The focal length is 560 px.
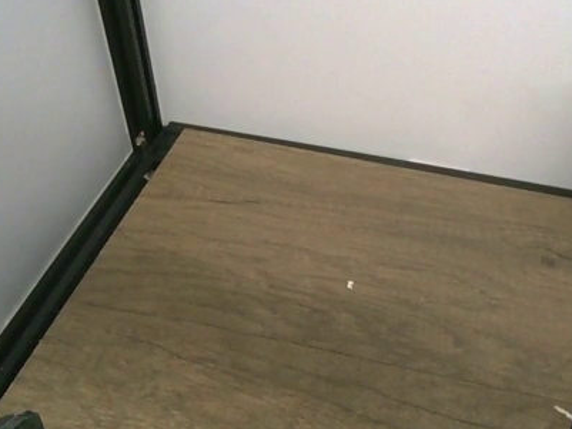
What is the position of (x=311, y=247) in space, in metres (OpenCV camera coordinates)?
(0.023, 0.029, 0.487)

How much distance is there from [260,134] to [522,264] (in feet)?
1.016

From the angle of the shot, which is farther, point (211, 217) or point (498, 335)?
point (211, 217)

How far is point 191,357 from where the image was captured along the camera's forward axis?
408 mm

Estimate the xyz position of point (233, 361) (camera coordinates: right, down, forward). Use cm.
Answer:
(-3.8, 10.8, 40.6)

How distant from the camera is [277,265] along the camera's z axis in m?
0.472

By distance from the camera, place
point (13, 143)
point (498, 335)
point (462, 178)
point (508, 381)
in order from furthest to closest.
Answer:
point (462, 178) → point (13, 143) → point (498, 335) → point (508, 381)

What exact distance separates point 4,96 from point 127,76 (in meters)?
0.173

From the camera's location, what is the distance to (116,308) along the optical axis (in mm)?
439

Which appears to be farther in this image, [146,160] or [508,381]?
[146,160]

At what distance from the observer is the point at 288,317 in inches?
17.08

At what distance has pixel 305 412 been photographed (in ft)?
1.235

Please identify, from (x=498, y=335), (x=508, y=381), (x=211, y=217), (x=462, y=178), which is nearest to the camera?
(x=508, y=381)

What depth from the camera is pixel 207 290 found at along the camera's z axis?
17.82 inches

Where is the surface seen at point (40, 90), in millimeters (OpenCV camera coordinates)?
(-206, -104, 480)

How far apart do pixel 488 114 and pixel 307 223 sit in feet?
0.677

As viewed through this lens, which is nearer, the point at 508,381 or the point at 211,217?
the point at 508,381

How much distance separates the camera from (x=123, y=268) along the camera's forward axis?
469 millimetres

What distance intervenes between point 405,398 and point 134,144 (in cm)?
42.3

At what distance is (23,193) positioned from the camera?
0.479 meters

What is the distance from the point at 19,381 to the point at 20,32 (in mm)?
264

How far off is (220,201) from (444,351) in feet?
0.799

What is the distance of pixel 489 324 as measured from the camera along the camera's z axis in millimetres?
429
